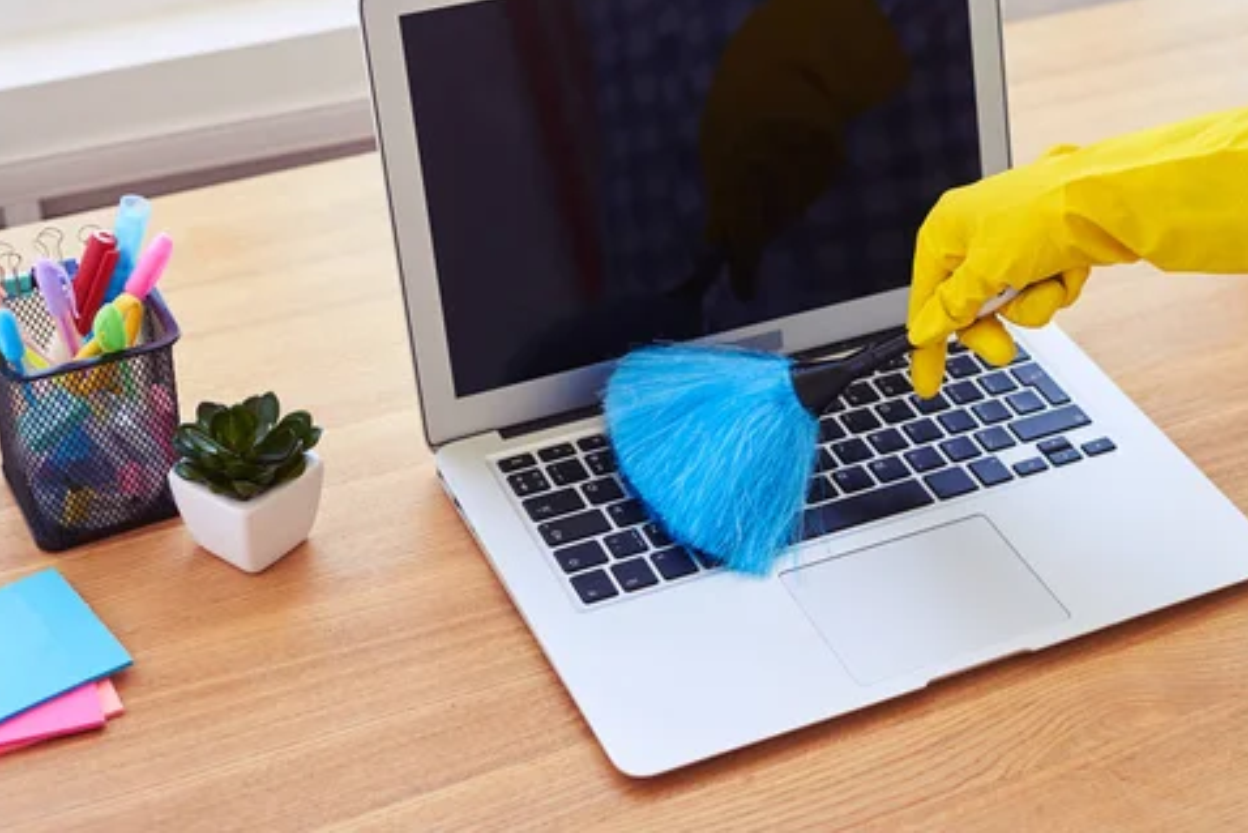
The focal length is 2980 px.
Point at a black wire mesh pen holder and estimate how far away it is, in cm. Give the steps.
Location: (87, 432)
Opposite edges: (82, 544), (155, 291)
Size in pixels = sqrt((155 - 82)**2 + (544 - 291)**2) = 263 px
Physical size ~ 11.5 cm
Depth = focal length * physical size / size in pixels = 2980 * 11.5 / 263 = 130.3 cm
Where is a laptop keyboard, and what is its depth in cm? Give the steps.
Location: (847, 479)
Opposite edges: (539, 531), (1082, 411)
Size in pixels = sqrt((1082 - 539)**2 + (531 - 411)**2) = 556 px
Physical size ~ 25.3 cm
Depth = focal length * physical size / size in pixels = 2980 * 25.3 / 556 = 135.6 cm
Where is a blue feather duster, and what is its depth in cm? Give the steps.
Location: (727, 440)
Opposite edges: (627, 481), (907, 348)
Size in pixels = sqrt((907 - 627)**2 + (481 - 348)**2) = 310 px
Physical size ~ 13.7 cm
Depth = focal length * physical size / size in pixels = 2980 * 13.7 / 310 = 131.7 cm
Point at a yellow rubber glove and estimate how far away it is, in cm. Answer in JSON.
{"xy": [1129, 220], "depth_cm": 130.6}
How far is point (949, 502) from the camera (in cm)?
134.3
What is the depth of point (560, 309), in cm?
135.8
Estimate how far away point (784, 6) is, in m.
1.378
